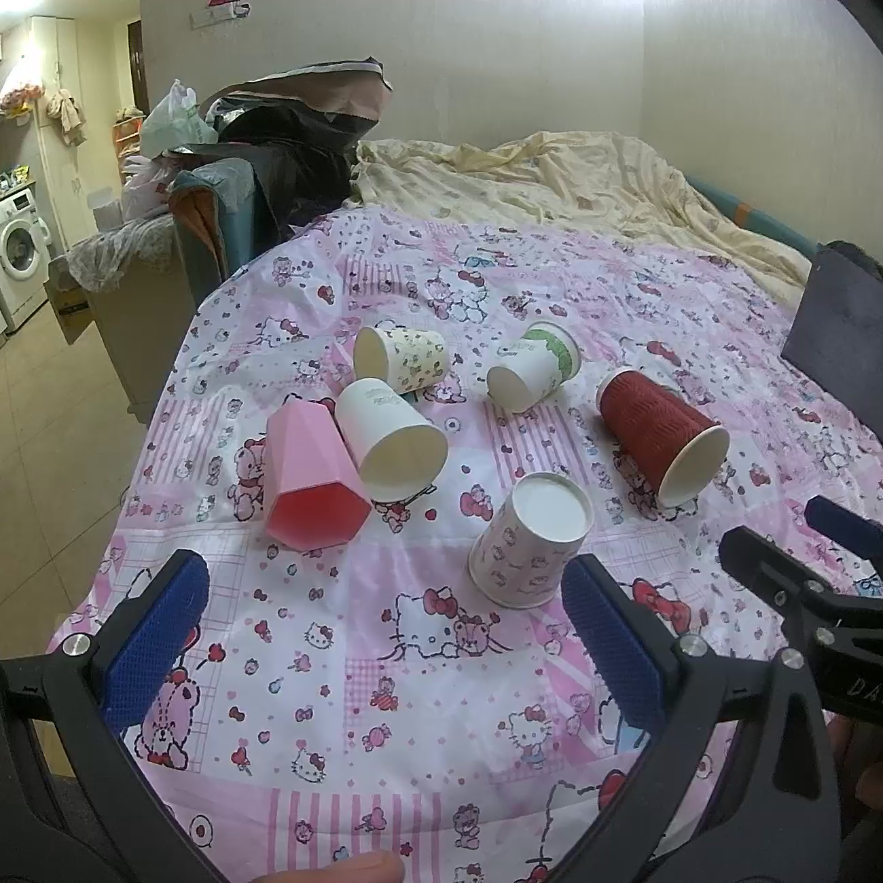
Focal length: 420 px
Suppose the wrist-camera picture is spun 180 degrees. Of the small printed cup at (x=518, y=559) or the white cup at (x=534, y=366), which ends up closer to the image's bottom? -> the white cup
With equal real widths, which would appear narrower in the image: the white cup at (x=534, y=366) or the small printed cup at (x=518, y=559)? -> the white cup
